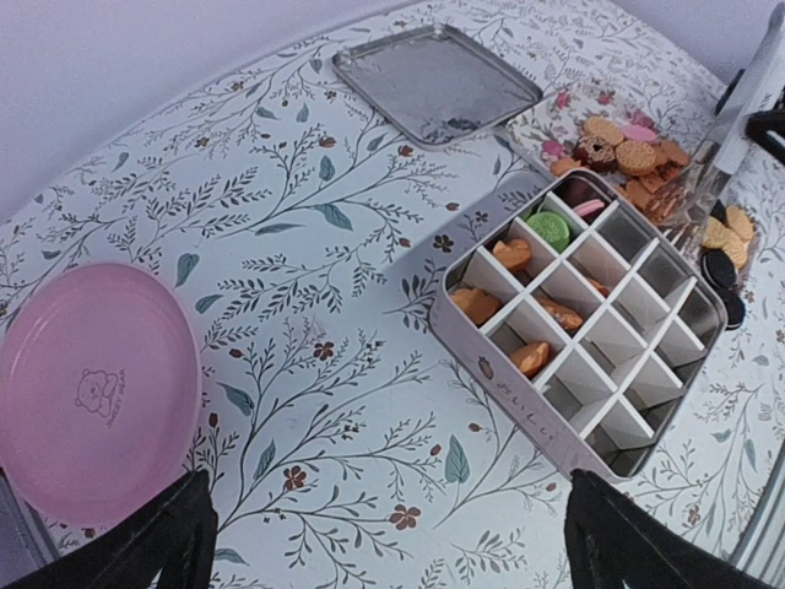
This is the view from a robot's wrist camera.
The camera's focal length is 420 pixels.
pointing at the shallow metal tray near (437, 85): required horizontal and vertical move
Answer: I'd say 5.1 centimetres to the right and 10.8 centimetres up.
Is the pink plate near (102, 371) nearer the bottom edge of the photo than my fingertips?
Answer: No.
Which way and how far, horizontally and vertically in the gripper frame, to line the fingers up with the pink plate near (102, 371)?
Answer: The in-plane displacement from the gripper axis to the pink plate near (102, 371) amounts to 21.8 centimetres to the left and 8.2 centimetres down.
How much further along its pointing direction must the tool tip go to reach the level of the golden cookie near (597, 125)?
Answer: It's 37.7 centimetres.
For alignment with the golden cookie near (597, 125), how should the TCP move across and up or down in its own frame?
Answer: Just 23.0 centimetres to the right and 7.8 centimetres up.
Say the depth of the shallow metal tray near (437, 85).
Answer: Around 42.2 centimetres.
